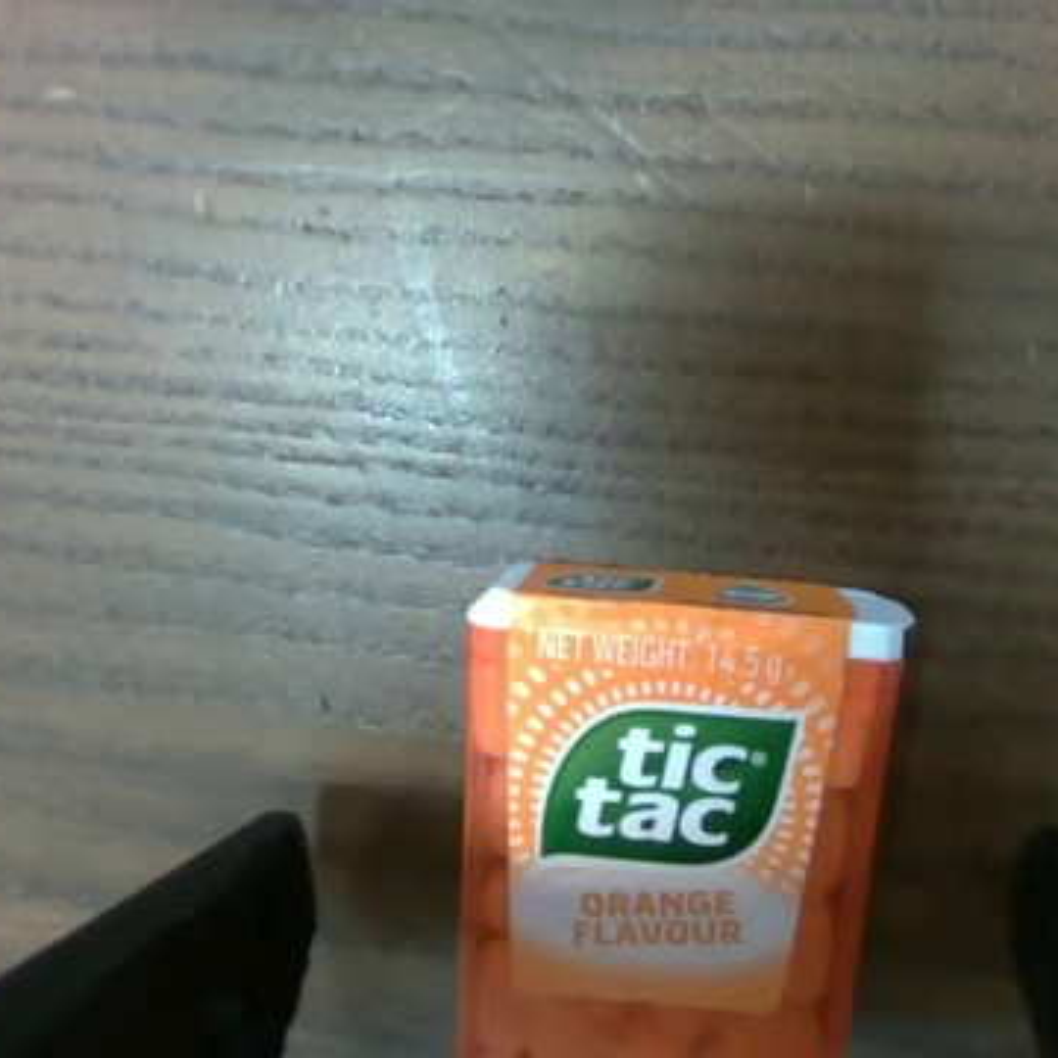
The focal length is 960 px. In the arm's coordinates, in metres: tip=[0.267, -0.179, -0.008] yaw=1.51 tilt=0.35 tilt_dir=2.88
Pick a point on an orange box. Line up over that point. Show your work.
Orange box: pixel (680, 692)
Where the gripper would land: (646, 884)
Error right in the image ≈ 0.003 m
Error up in the image ≈ 0.023 m
Image right, in the arm's axes = (cos(yaw), sin(yaw)) = (cos(1.51), sin(1.51)) = (0.061, 0.998)
Image up, in the arm's axes = (-sin(yaw), cos(yaw)) = (-0.998, 0.061)
Move = error right * image right + error up * image up = 0.003 * (0.061, 0.998) + 0.023 * (-0.998, 0.061) = (-0.023, 0.004) m
Goal = tip + move = (0.267, -0.179) + (-0.023, 0.004) = (0.244, -0.175) m
Distance to move = sqrt((-0.023)^2 + 0.004^2) = 0.023 m
Already lined up (within 0.02 m)? 0.023 >= 0.02, so no
